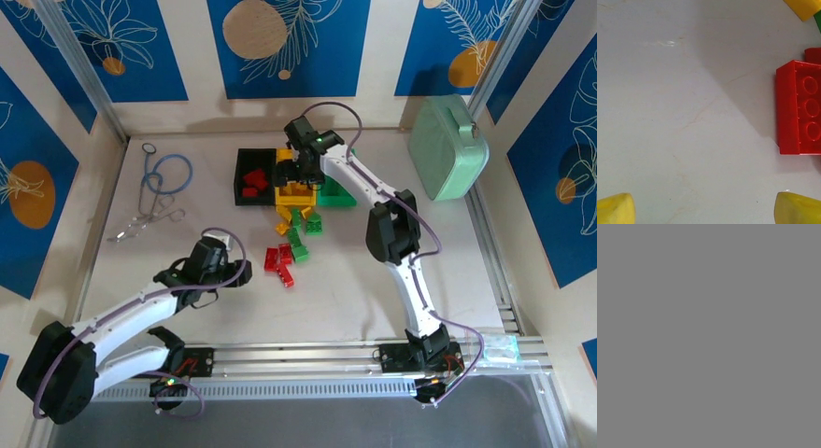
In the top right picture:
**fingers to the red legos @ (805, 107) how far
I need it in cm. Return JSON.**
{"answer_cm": 10.0}

